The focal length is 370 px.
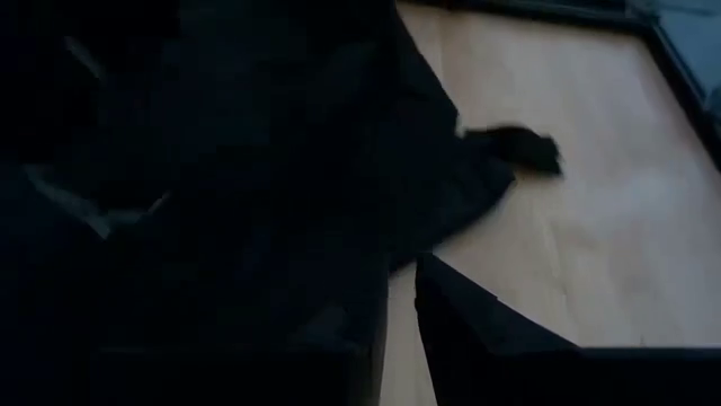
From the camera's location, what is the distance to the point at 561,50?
491 mm

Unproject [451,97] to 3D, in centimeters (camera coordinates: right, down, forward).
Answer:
(10.0, -12.1, 41.3)

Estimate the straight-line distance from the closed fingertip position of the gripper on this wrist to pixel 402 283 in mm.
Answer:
188

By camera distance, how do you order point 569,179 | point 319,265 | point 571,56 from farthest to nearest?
1. point 571,56
2. point 569,179
3. point 319,265

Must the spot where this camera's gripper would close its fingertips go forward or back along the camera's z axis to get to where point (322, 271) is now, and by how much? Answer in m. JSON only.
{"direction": "forward", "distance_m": 0.169}

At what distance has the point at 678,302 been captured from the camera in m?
0.313

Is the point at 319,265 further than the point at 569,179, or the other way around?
the point at 569,179

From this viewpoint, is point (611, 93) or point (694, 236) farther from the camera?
point (611, 93)

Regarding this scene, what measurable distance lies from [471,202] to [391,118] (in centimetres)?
11.5

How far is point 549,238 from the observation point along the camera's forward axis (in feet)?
1.085

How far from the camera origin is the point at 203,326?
0.244 m

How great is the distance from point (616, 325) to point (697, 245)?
0.141m

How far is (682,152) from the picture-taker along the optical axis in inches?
16.41

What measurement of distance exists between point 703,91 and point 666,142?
9.7 centimetres

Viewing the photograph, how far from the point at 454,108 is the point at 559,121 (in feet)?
0.426

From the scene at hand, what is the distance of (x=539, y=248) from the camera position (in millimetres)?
324

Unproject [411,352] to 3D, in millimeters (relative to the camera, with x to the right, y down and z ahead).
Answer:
(36, 107, 264)

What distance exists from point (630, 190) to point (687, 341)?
150mm

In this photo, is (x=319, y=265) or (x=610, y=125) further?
(x=610, y=125)

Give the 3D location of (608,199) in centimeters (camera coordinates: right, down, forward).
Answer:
(24.8, -0.5, 36.5)

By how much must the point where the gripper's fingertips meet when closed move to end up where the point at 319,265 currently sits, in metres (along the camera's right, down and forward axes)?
(-0.044, 0.028, 0.171)

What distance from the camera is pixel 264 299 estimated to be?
0.852 ft

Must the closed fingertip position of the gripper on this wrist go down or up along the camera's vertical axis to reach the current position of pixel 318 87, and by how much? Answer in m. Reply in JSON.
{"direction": "up", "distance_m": 0.140}

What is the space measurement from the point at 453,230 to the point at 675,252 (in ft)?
0.720

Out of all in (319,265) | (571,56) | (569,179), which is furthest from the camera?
(571,56)

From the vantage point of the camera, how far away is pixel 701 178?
39.8cm

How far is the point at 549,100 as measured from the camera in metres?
0.433
